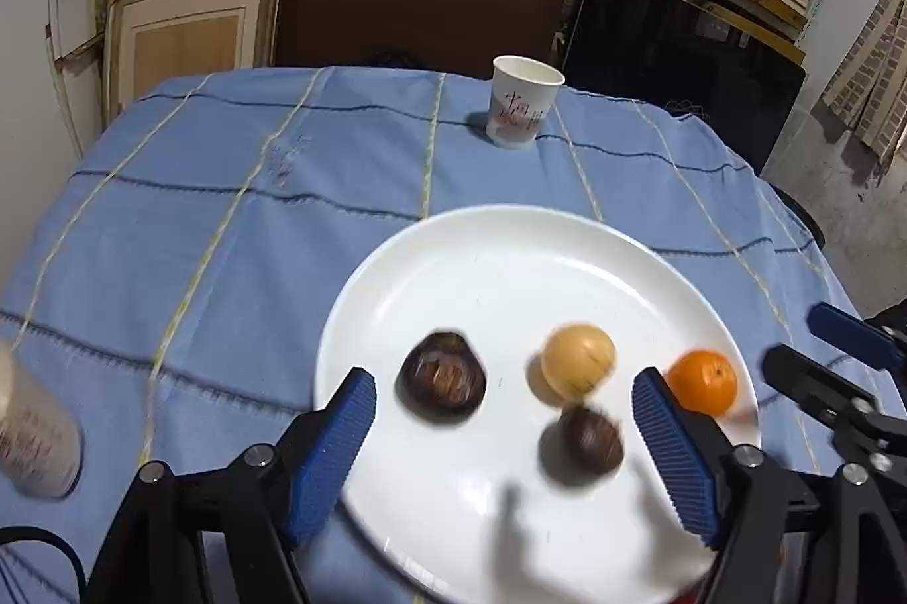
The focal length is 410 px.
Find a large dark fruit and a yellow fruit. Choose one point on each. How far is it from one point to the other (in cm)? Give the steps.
Large dark fruit: pixel (443, 383), depth ≈ 18.7 cm
Yellow fruit: pixel (579, 361), depth ≈ 20.6 cm
Offset in the image plane ≈ 6.8 cm
Depth offset = 20.6 − 18.7 = 1.9 cm
Distance = √(offset in the image plane² + depth offset²) = √(6.8² + 1.9²) = 7.1 cm
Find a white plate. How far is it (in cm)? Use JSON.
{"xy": [483, 257], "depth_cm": 26.5}
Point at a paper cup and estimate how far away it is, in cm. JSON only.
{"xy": [524, 112], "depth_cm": 37.5}
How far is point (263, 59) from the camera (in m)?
0.874
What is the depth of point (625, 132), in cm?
50.8
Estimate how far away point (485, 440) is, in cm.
19.5
